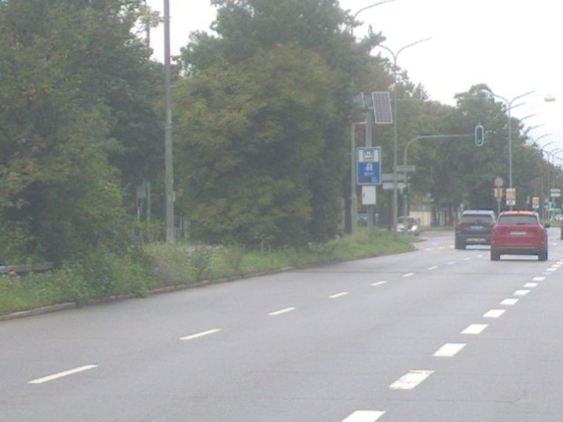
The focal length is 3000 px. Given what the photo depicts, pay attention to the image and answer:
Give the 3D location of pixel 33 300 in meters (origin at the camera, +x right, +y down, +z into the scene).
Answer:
(-3.45, 1.25, 42.05)

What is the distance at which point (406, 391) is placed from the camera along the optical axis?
84.6 feet

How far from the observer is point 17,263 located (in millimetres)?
44635

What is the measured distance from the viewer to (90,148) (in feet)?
153

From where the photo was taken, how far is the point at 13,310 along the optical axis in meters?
40.5

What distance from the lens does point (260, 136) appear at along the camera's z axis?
79586 millimetres

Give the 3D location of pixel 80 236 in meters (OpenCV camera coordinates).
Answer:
(-3.18, 0.40, 47.81)

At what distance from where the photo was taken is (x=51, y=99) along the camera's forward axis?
46.0 meters

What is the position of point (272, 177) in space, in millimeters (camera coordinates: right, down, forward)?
(-246, -882, 80076)

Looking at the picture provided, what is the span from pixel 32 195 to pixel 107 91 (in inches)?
179

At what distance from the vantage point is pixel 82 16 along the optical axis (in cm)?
4713

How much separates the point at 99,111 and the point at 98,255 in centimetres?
285

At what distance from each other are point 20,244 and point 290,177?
35.2 metres

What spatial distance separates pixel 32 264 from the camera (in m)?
44.8

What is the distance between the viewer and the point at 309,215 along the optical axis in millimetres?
79014

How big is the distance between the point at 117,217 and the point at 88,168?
10.9 feet
